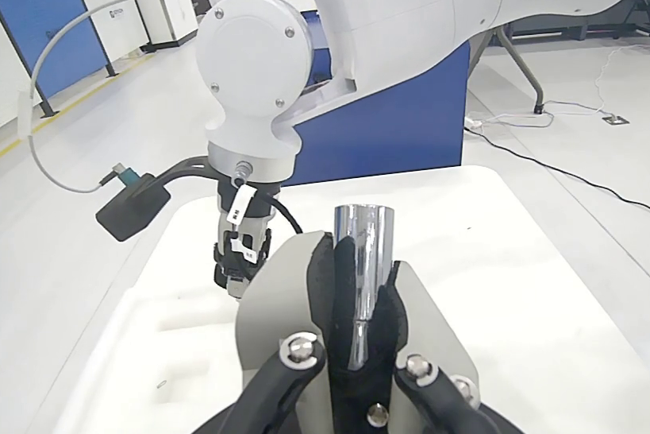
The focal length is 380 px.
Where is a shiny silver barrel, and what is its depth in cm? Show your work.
Position in the image: (367, 223)
Opposite edges: (364, 204), (364, 364)
Size in the image = 364 - 204 = 160 px
True size ≈ 5.3 cm
Depth = focal length × true size / size in the image = 380 × 5.3 / 160 = 12.6 cm
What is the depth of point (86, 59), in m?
4.027
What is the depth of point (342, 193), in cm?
69.0
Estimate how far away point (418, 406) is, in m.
0.085
